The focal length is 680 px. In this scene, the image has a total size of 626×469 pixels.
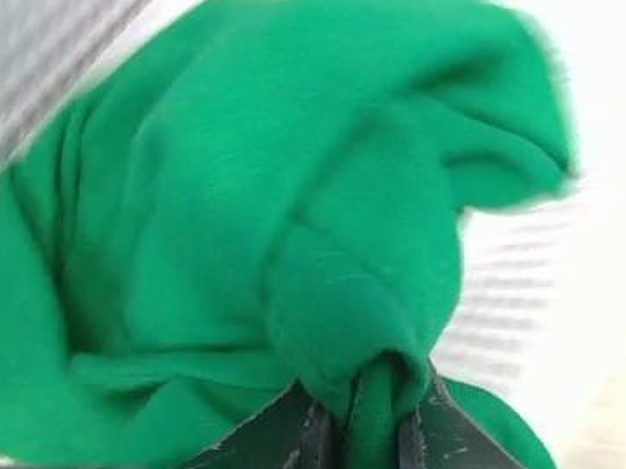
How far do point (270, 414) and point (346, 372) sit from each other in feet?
0.07

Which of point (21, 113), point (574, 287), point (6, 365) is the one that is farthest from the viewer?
point (574, 287)

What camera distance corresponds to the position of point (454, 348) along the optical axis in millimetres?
350

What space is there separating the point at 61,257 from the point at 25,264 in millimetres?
13

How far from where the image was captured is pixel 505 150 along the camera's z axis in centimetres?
18.8

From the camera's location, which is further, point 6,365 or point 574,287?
point 574,287

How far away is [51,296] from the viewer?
0.824 feet

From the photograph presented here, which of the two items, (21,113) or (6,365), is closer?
(6,365)

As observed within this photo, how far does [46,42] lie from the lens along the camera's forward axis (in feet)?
1.00

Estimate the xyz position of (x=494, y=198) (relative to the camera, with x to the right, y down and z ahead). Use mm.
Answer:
(54, -11, 197)

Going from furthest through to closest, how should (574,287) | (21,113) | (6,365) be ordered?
(574,287) > (21,113) > (6,365)

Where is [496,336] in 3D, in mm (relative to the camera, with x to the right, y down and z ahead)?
(99, 55, 356)

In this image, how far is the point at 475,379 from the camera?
1.145 feet

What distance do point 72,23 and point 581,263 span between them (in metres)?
0.28

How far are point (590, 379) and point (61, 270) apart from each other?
0.892 feet

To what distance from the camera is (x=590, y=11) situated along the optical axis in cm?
28.6

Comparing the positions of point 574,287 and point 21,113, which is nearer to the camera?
point 21,113

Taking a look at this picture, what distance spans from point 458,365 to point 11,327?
20.8 centimetres

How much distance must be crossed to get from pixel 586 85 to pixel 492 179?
6.03 inches

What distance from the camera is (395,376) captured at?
0.12 meters

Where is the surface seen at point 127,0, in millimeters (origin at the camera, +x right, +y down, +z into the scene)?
(-84, -108, 336)

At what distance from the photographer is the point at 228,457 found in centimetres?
8.4

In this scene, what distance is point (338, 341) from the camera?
4.92 inches
